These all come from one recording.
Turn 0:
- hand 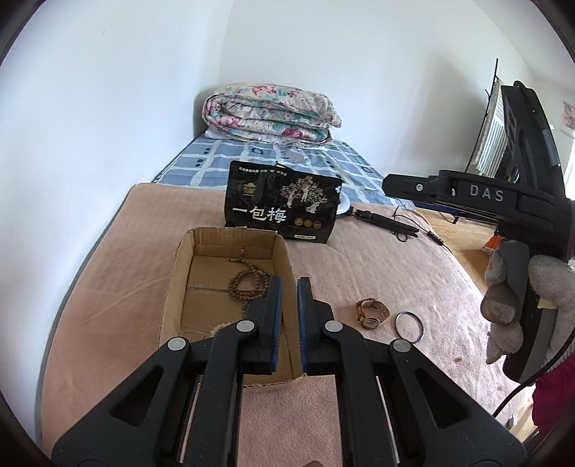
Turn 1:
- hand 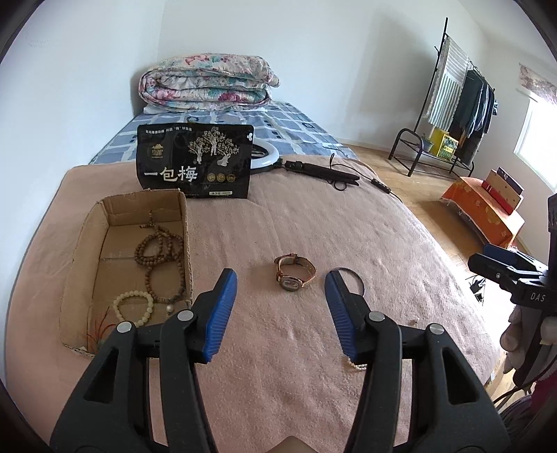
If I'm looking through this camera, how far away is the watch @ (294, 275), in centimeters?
32.1 cm.
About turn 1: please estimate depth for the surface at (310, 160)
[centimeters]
64.3 cm.
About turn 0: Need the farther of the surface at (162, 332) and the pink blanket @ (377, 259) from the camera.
The pink blanket @ (377, 259).
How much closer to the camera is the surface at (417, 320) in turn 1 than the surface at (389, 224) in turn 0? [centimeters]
32.7 cm.
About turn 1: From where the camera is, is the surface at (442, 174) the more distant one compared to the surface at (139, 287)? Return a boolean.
True
